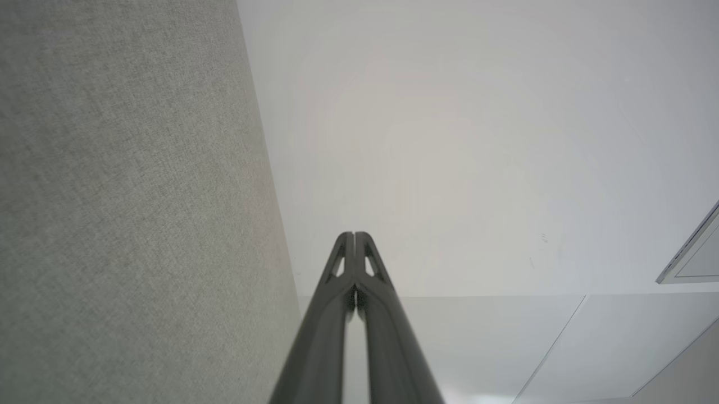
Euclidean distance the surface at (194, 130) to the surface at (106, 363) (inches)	5.9
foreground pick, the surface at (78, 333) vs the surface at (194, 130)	surface at (78, 333)
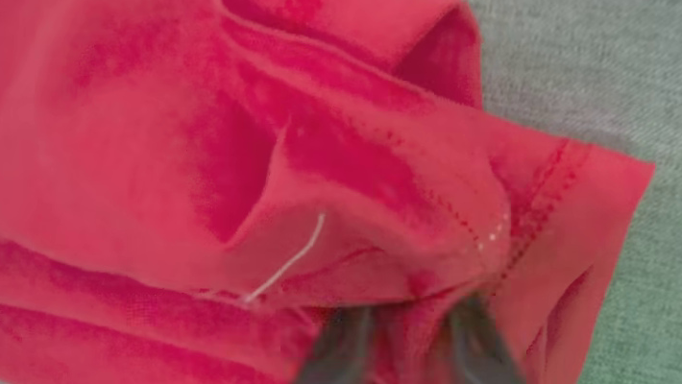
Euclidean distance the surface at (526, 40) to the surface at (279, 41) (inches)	2.1
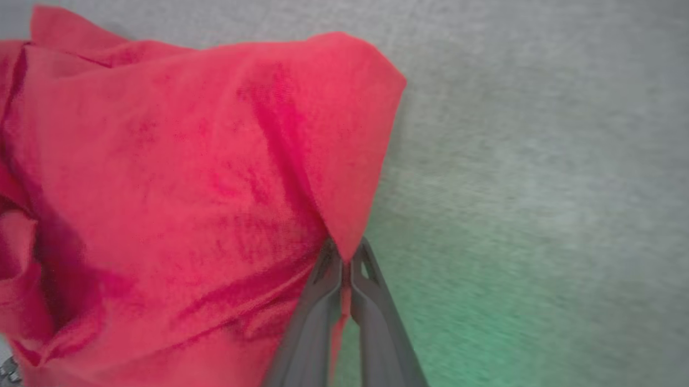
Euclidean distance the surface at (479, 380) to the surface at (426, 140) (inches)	3.8
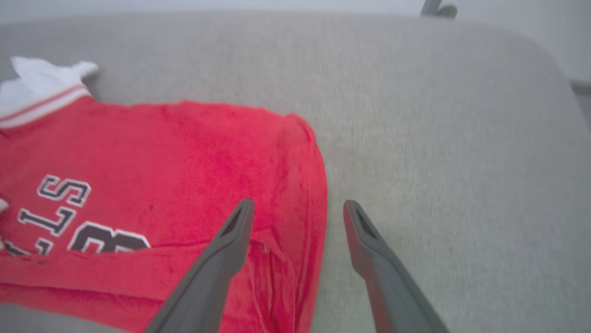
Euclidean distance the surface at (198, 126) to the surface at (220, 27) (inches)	7.1
